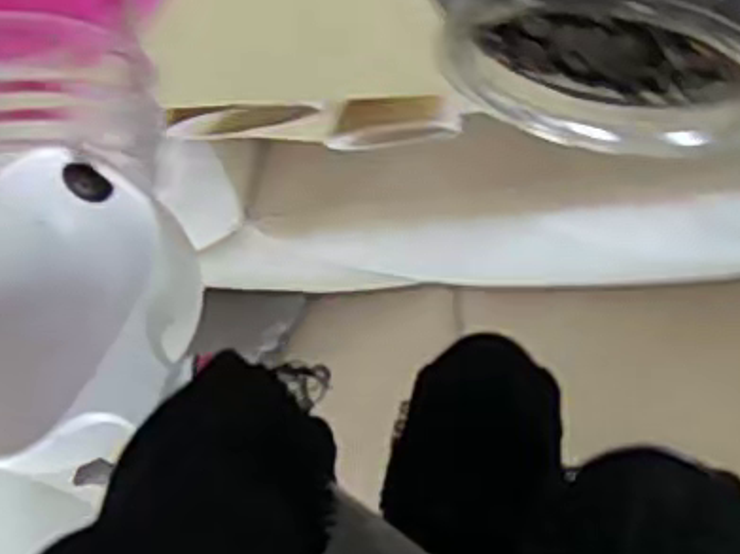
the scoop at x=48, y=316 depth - 5.6 inches
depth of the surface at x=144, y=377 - 5.5 inches
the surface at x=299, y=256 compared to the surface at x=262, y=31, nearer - the surface at x=262, y=31
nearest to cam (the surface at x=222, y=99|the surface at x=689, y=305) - the surface at x=689, y=305
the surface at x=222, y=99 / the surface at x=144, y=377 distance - 29.1 inches
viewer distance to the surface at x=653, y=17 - 10.1 inches
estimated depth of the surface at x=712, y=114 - 11.7 inches
